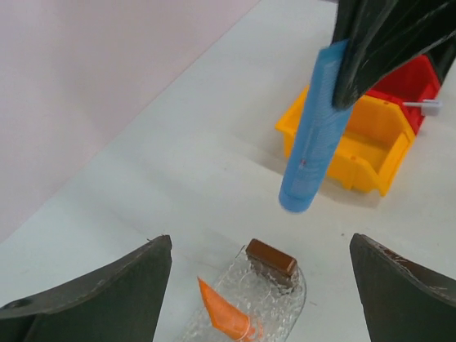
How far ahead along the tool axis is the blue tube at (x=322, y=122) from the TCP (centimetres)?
7 cm
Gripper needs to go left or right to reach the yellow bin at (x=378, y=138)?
Right
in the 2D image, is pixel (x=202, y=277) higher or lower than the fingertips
Lower
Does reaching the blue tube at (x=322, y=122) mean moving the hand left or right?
Right
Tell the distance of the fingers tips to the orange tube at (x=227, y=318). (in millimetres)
161 mm
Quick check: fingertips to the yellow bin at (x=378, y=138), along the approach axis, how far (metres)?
0.32 m
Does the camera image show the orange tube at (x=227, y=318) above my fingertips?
No
